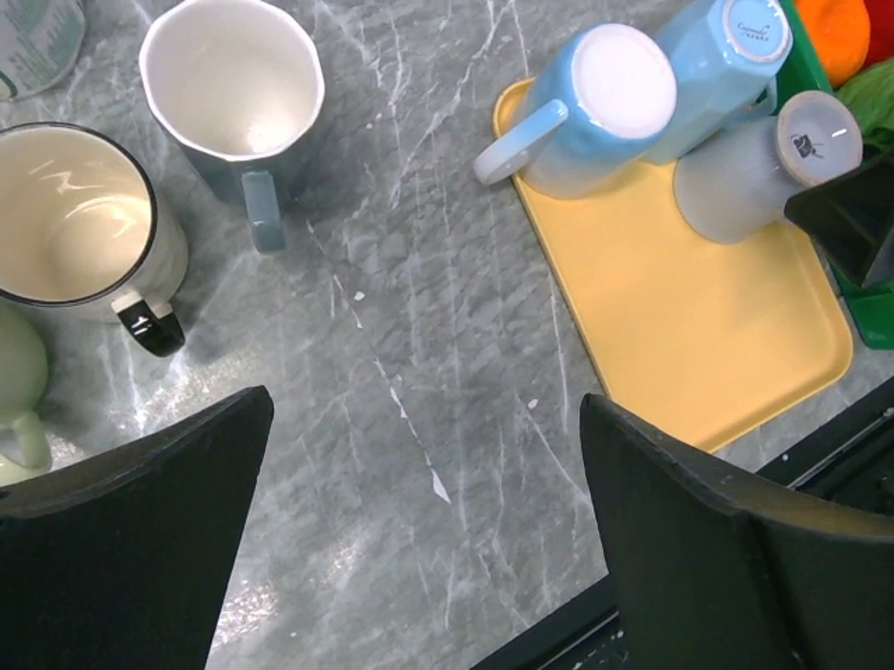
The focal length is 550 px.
If the image were rotated 90 degrees counterclockwise, would the grey-blue mug located at <231, 73> be below or above the cream mug located at <91, 240>? -> Above
With zero at the image's left edge, would a horizontal ruler reading at the cream mug located at <91, 240> exceed one at the grey-blue mug located at <231, 73>? -> No
Which way should the camera turn, left or right, for the pale green mug located at <23, 355> to leave the frame before whatever is at the centre of the current view does? -> Right
